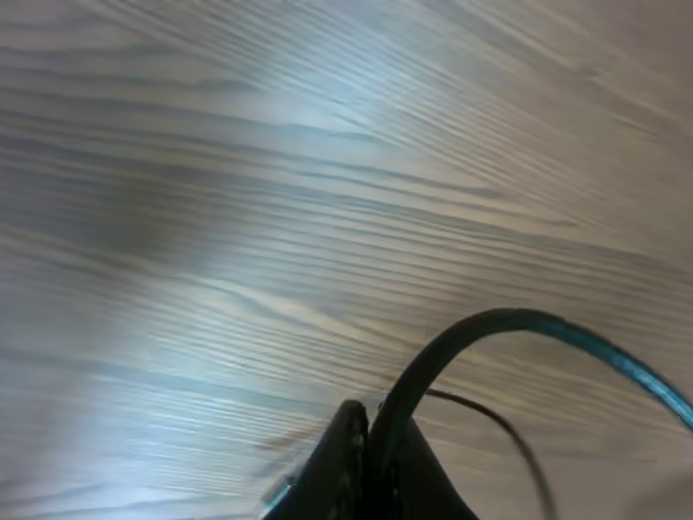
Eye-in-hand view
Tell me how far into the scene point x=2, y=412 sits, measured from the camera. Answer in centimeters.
30.0 centimeters
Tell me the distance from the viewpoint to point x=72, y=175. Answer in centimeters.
26.7 centimeters
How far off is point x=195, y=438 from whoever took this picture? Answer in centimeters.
33.5 centimeters
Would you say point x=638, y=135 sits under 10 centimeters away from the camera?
no
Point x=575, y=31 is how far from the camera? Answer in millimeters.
304 millimeters
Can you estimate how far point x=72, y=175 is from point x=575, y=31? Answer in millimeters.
325 millimeters
